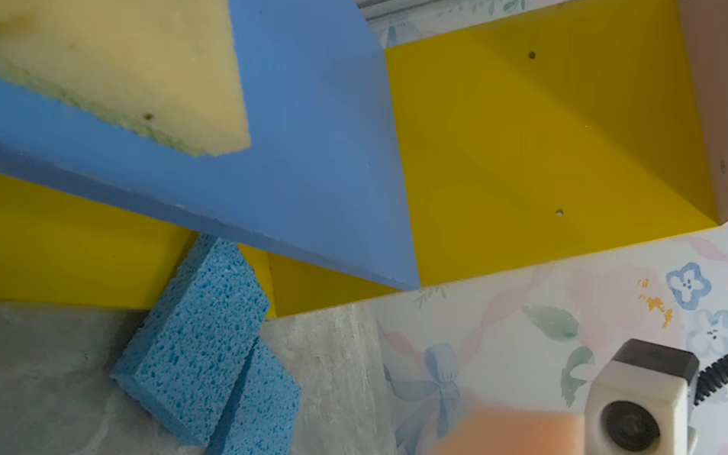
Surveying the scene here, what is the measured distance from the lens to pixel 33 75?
13.9 centimetres

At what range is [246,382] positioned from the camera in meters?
0.42

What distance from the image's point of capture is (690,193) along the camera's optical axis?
0.37 metres

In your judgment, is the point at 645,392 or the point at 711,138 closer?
the point at 645,392

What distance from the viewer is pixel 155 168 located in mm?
178

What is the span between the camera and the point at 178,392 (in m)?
0.34

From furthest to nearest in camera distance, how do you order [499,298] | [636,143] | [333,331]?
1. [499,298]
2. [333,331]
3. [636,143]

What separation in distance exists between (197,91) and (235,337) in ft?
0.86

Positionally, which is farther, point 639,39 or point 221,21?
point 639,39

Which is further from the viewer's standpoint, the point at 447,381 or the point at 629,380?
the point at 447,381

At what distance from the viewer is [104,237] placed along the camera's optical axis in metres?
0.34

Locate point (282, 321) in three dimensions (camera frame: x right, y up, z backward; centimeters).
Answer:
(-7.2, -8.6, -51.7)

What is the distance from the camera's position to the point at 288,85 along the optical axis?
28.0 cm

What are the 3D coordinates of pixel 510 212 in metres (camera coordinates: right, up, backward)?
(0.123, 0.012, -0.420)

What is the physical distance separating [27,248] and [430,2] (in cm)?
70.7

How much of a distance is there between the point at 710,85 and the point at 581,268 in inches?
15.85

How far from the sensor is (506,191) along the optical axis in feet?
1.39

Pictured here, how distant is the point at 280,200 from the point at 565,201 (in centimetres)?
25.6

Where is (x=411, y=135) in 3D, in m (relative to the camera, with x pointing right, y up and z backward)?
(0.045, 0.073, -0.463)

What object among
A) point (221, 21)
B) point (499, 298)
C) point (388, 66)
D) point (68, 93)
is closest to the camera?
point (68, 93)

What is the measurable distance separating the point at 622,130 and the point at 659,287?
0.37m

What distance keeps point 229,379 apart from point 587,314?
1.714 ft

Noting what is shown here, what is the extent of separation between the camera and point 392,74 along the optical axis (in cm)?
47.8
